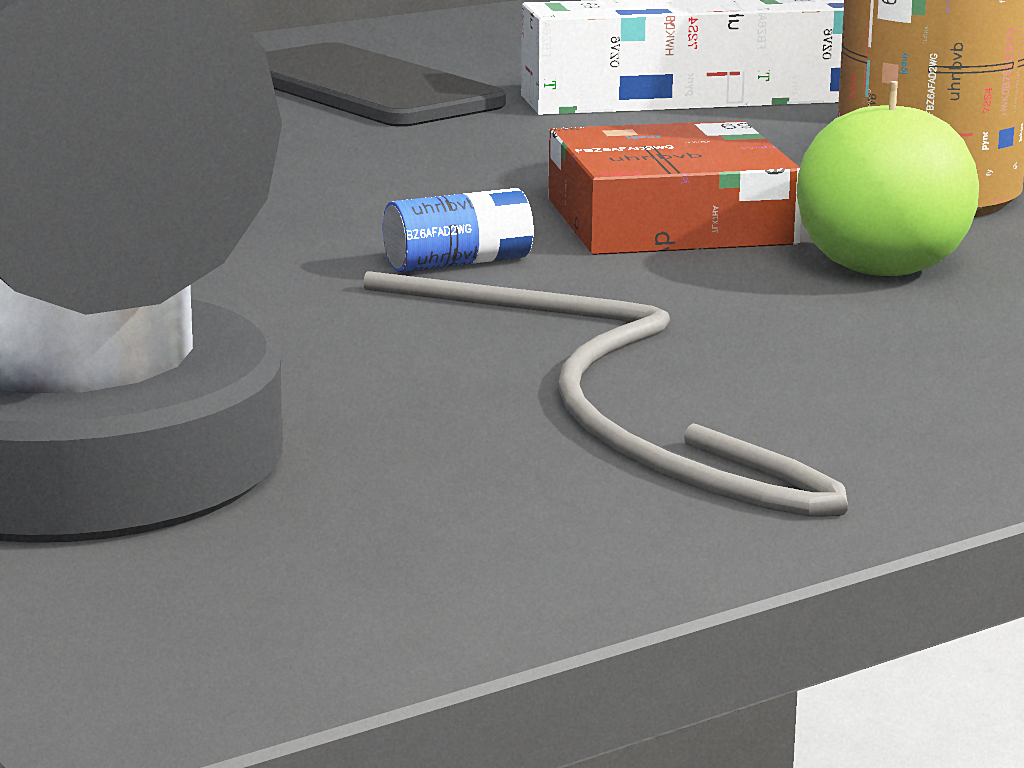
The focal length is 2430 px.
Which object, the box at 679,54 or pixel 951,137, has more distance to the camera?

the box at 679,54

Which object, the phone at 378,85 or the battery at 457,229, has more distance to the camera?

the phone

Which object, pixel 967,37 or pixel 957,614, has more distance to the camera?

pixel 967,37

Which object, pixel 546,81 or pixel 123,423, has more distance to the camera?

pixel 546,81

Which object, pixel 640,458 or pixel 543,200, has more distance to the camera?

pixel 543,200

